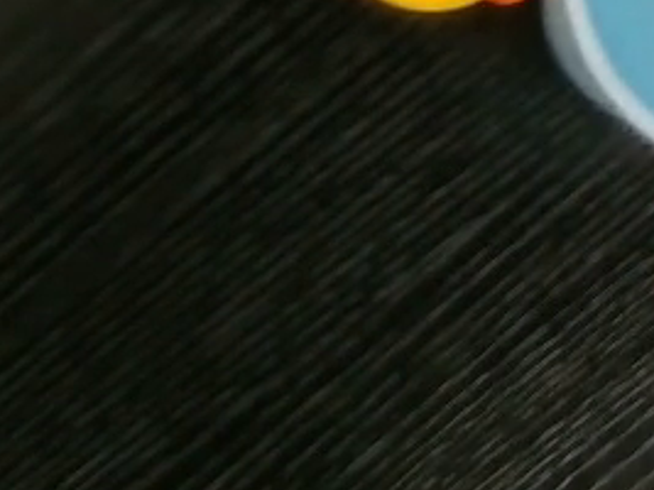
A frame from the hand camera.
### At what distance from the camera does the point at (300, 74) appear?
334 millimeters

### Depth to the point at (94, 305), please.
331 millimeters

### Range to the point at (297, 334)?
333 millimeters

### Checking: how far is the point at (530, 478) from my camera right now?
334 millimeters

### I'm wondering how far the point at (94, 305) is from the point at (229, 138).
48 millimeters

### Give me the direct distance from the point at (569, 128) to the point at (297, 334).
75 millimeters

